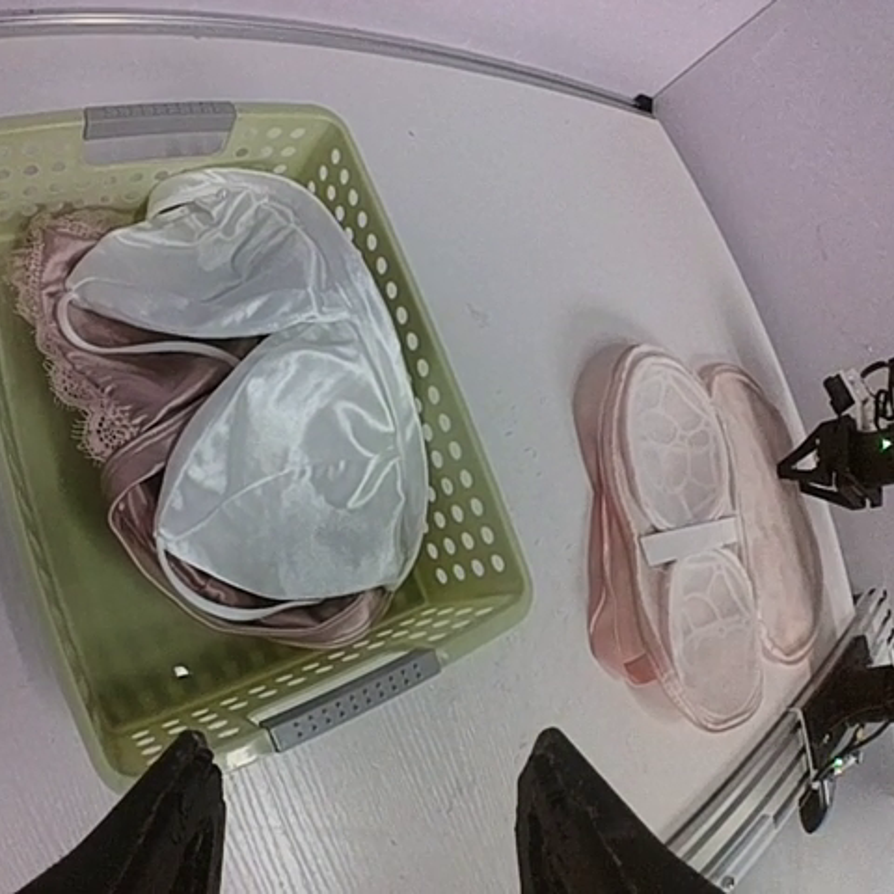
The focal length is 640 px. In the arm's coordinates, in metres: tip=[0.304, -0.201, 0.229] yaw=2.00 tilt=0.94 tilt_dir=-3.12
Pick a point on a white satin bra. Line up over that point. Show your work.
White satin bra: pixel (285, 412)
Spot straight below the gripper: (159, 705)
Gap right in the picture ≈ 0.036 m
Gap up in the picture ≈ 0.131 m
Picture right, in the arm's axes = (cos(yaw), sin(yaw)) = (cos(2.00), sin(2.00)) = (-0.416, 0.909)
Picture up, in the arm's axes = (-sin(yaw), cos(yaw)) = (-0.909, -0.416)
Move = gap right × picture right + gap up × picture up = 0.036 × (-0.416, 0.909) + 0.131 × (-0.909, -0.416) = (-0.134, -0.022) m
Goal = tip + move = (0.304, -0.201) + (-0.134, -0.022) = (0.170, -0.223) m
Length of the move = √((-0.134)² + (-0.022)²) = 0.136 m
Lined up to begin with (within 0.02 m)? 0.136 ≥ 0.02, so no
